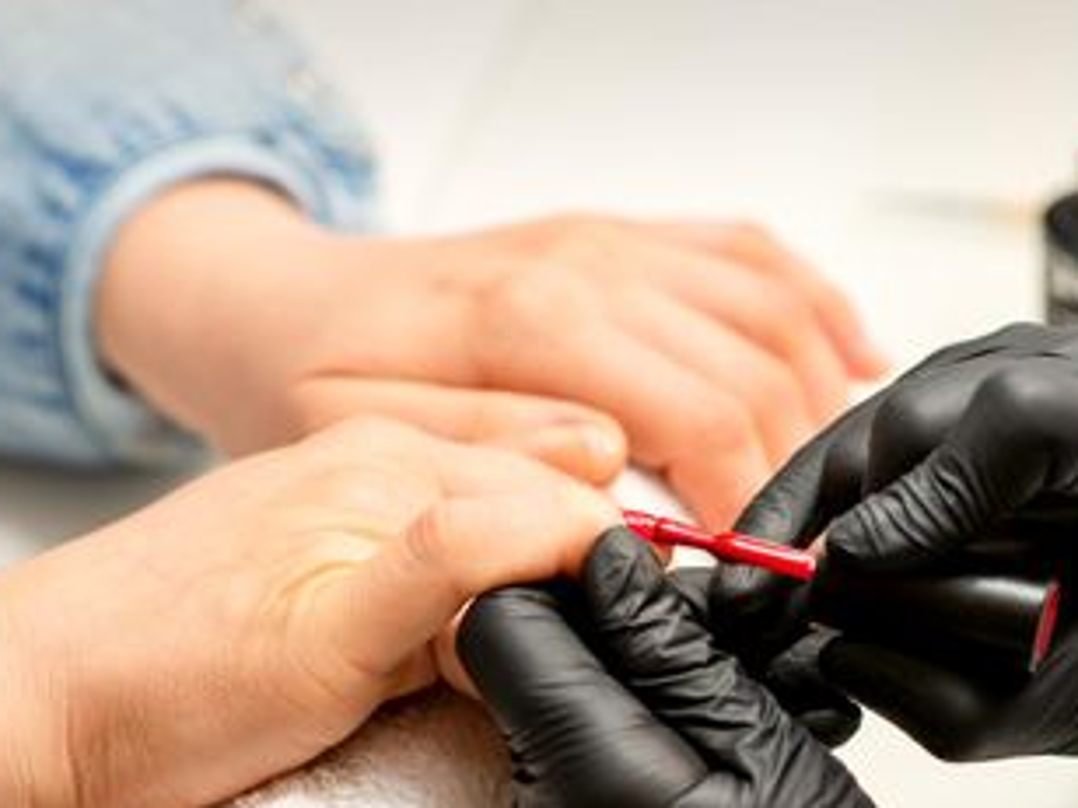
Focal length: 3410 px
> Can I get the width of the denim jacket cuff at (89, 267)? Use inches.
2.9 inches
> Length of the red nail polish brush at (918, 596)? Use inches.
3.0 inches
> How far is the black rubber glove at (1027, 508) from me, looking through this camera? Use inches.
23.4 inches
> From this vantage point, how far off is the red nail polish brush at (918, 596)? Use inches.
23.3 inches
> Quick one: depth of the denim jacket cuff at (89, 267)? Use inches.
30.6 inches
